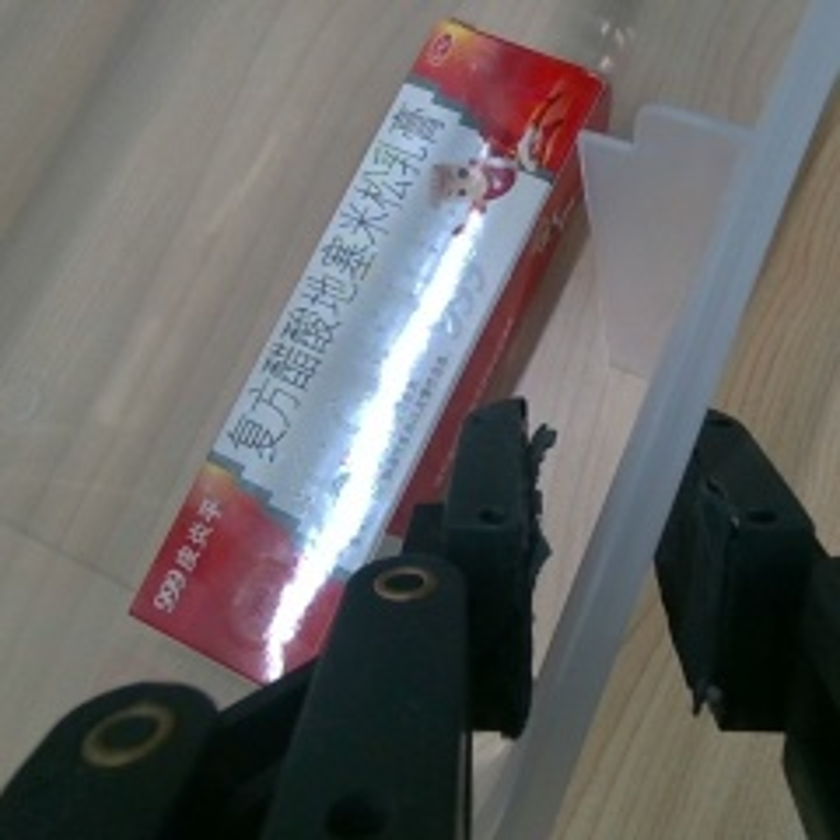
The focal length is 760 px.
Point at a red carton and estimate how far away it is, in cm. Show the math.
Pixel: (418, 285)
Edges: (225, 664), (541, 55)
Apparent size = √((541 - 225)² + (664 - 55)²) = 686 px
Physical size ≈ 13.9 cm
Distance = focal length · physical size / apparent size = 760 · 13.9 / 686 = 15.4 cm
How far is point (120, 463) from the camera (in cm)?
18.3
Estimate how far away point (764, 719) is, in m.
0.081
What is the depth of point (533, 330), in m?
0.179
